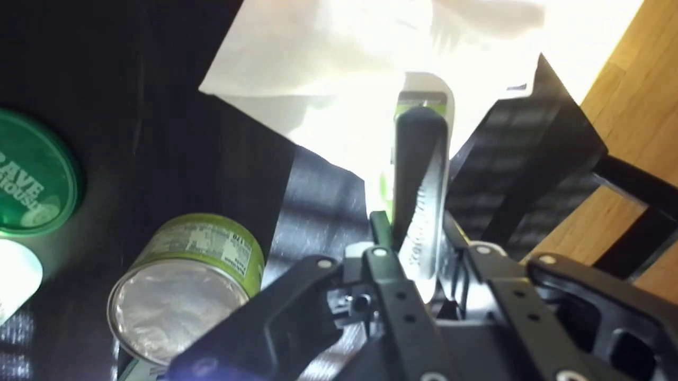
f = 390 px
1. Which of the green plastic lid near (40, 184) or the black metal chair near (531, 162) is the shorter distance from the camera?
the green plastic lid
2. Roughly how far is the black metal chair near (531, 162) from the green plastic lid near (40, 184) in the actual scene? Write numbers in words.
twenty-four inches
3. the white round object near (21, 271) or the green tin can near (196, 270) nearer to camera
the green tin can
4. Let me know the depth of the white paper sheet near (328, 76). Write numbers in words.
ten inches
